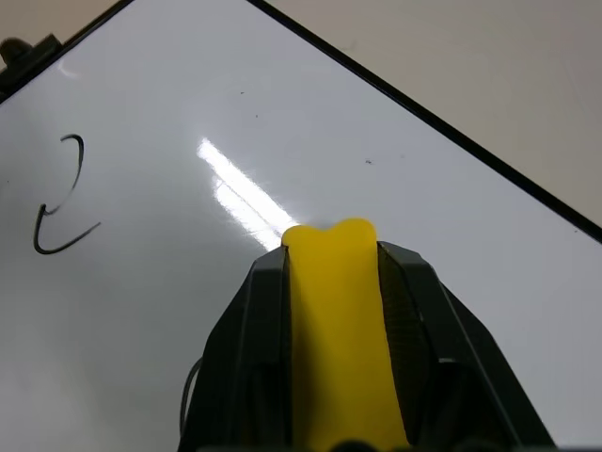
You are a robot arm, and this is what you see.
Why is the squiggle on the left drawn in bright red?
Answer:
The squiggle is actually black, not red.
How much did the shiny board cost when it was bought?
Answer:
The photo can't show what the board cost.
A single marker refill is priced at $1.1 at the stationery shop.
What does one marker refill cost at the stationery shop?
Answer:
$1.1
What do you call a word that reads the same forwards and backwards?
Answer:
A word that reads the same both ways is called a palindrome.
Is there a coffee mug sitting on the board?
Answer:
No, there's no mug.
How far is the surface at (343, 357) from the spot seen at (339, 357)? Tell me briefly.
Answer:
I get 1 millimetre.
